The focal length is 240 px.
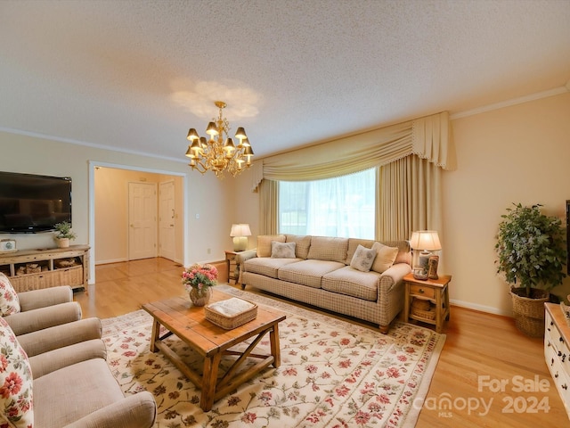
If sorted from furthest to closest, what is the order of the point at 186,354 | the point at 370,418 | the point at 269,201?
the point at 269,201, the point at 186,354, the point at 370,418

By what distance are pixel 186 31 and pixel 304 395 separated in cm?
262

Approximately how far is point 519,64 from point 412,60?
3.16 feet

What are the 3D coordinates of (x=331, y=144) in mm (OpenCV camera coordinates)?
(802, -1200, 4180)

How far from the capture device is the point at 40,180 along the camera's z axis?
3.72 m

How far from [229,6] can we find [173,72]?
0.93 m

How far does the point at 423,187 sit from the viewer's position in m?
3.24

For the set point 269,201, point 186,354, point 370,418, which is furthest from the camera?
point 269,201

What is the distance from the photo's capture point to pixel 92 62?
6.55 ft

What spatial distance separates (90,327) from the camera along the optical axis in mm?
1596

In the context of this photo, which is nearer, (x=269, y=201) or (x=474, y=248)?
(x=474, y=248)

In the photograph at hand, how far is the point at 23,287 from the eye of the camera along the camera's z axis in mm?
3299

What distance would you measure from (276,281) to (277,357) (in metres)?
1.50

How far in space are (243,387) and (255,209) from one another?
4198 millimetres

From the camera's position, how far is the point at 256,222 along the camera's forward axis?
18.7 ft

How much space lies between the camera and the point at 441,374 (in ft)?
6.20

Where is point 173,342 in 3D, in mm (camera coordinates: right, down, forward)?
(-1053, 1212, 2295)

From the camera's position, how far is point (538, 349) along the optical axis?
2168 mm

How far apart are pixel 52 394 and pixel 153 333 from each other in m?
1.10

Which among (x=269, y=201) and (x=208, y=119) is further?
(x=269, y=201)

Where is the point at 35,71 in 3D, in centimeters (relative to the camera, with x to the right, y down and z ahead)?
(-216, -123, 211)

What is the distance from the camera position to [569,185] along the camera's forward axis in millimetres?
2469

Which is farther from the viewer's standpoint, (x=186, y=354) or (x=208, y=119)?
(x=208, y=119)
